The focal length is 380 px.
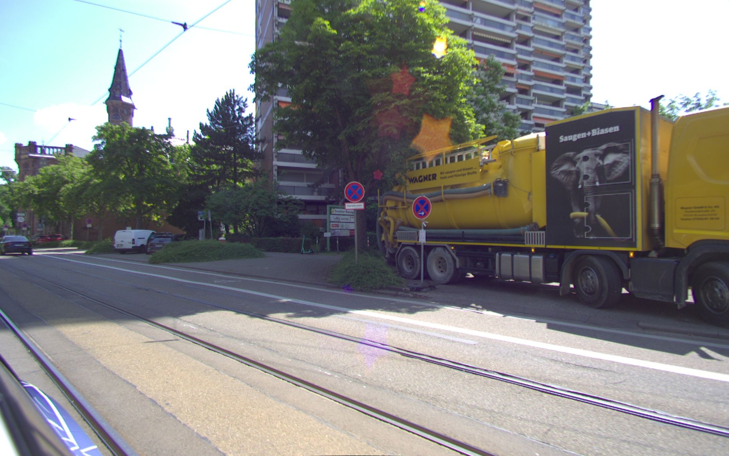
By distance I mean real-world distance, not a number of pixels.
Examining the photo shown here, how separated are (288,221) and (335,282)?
17.6 meters

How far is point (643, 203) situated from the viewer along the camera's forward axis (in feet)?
22.5

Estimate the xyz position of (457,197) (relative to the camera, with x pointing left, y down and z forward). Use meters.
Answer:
(-2.69, -0.78, 10.37)

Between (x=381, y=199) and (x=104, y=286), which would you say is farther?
(x=381, y=199)

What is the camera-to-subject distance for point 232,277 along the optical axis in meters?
13.3

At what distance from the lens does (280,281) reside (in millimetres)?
12496

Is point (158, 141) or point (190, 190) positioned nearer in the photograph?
point (158, 141)

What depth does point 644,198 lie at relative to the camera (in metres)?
6.76

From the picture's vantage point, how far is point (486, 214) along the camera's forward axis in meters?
9.97

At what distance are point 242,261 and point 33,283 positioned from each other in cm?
895

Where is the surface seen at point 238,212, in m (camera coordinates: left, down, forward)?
(9.38, -1.09, 29.43)

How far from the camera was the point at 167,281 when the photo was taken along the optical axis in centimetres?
1204

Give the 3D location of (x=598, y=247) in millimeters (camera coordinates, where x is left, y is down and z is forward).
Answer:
(-4751, 401, 7499)

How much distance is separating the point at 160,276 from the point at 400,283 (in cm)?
898

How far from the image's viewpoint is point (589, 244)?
25.0ft

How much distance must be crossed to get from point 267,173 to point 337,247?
12147mm

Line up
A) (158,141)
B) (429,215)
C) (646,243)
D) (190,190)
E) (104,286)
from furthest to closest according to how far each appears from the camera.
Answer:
(190,190) → (158,141) → (104,286) → (429,215) → (646,243)

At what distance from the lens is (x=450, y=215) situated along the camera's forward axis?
429 inches

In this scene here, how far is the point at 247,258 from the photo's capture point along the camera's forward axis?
828 inches

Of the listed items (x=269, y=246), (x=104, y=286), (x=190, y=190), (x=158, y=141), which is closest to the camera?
(x=104, y=286)

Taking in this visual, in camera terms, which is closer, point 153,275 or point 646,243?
point 646,243

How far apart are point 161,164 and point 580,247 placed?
33.6m

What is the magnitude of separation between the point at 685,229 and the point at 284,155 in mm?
29520
